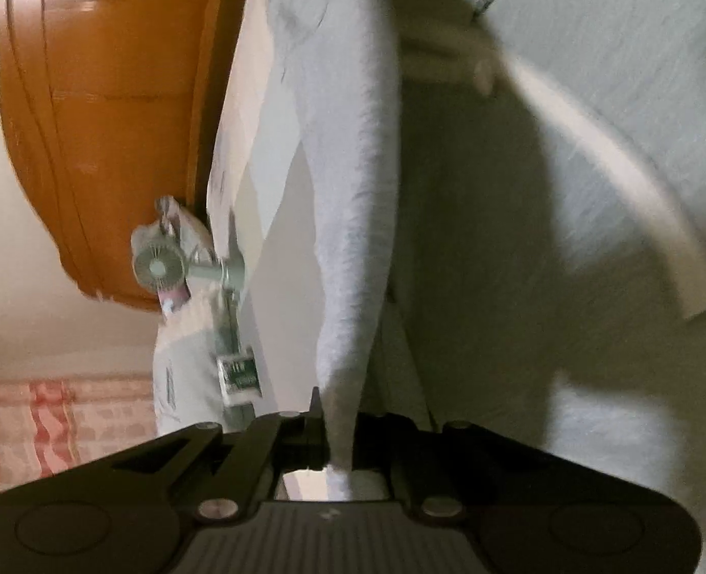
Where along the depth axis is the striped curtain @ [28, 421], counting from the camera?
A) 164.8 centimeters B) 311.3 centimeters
A)
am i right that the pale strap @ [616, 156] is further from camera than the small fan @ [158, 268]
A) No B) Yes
A)
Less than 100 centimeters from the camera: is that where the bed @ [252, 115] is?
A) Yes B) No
A)
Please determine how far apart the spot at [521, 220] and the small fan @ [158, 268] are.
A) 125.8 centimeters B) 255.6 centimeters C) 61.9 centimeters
C)
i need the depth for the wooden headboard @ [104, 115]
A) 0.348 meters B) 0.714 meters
B)
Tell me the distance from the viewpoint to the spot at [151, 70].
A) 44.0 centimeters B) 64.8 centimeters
B)
